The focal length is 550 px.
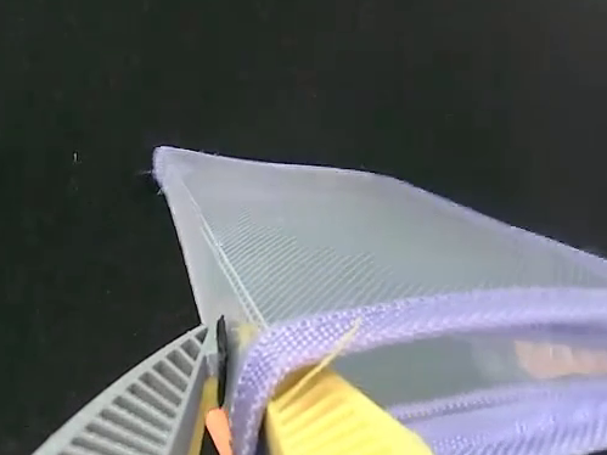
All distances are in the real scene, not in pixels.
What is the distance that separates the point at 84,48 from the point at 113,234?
100mm

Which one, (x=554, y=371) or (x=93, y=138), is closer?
(x=554, y=371)

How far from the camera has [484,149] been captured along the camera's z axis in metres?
0.36

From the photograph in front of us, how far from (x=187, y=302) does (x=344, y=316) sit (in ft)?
0.67

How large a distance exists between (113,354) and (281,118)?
15.9 cm

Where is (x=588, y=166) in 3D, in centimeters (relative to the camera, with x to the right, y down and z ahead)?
(19.3, -4.2, 38.6)

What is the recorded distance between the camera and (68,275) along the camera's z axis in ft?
0.90

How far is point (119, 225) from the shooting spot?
28.4cm

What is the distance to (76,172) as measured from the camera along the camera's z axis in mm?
281

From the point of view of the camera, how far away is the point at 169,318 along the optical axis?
0.29 m

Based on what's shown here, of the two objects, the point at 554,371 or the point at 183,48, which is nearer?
the point at 554,371

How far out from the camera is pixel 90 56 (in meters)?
0.29

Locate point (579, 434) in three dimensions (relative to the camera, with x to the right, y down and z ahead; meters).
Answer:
(0.063, 0.048, 0.128)

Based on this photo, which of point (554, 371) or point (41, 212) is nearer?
point (554, 371)

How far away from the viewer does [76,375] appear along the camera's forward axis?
0.27m

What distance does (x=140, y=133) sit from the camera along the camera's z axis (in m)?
0.29

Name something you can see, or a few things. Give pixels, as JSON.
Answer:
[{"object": "pouch", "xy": [394, 247]}]

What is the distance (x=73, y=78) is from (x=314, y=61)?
0.14 m
